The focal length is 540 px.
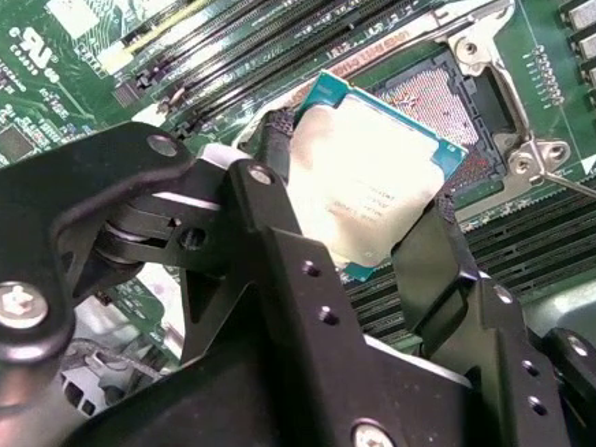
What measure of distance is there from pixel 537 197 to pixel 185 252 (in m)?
0.143

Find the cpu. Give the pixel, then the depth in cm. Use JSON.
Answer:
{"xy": [361, 186], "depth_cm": 14.6}

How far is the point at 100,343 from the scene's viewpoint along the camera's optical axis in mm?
280

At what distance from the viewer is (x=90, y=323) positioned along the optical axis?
0.270m

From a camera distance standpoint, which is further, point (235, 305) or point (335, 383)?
point (235, 305)

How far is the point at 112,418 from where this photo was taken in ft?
0.201

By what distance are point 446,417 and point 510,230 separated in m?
0.138

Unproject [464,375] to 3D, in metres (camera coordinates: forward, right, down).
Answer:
(0.099, 0.031, 0.028)

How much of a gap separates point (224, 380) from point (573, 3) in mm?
151

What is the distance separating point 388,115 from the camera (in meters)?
0.142

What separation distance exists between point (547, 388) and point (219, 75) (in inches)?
5.28

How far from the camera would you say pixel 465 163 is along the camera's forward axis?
0.188 metres

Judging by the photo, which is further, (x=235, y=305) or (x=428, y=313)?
(x=428, y=313)

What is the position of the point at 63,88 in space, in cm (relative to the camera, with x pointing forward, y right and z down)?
(18.6, -8.0, -4.6)

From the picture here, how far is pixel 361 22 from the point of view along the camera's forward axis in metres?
0.162

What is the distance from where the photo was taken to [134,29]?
0.173 meters

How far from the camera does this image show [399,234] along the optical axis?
0.507ft

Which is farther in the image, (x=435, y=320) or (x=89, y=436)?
(x=435, y=320)
